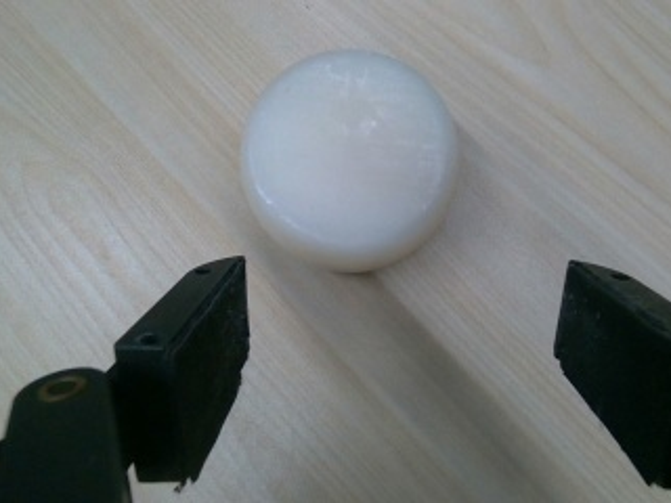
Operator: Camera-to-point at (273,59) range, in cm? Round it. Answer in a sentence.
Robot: The distance from the camera to the point at (273,59) comes out to 17 cm.
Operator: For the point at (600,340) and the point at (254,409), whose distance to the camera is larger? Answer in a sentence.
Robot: Of the two, the point at (600,340) and the point at (254,409), the farther is the point at (254,409).
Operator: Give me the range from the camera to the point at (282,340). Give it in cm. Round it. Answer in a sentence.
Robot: The camera is separated from the point at (282,340) by 16 cm.
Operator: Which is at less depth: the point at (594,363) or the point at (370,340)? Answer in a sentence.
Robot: Between the point at (594,363) and the point at (370,340), the lens is nearest to the point at (594,363).
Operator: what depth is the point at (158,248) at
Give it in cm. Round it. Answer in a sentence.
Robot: The point at (158,248) sits 16 cm from the camera.
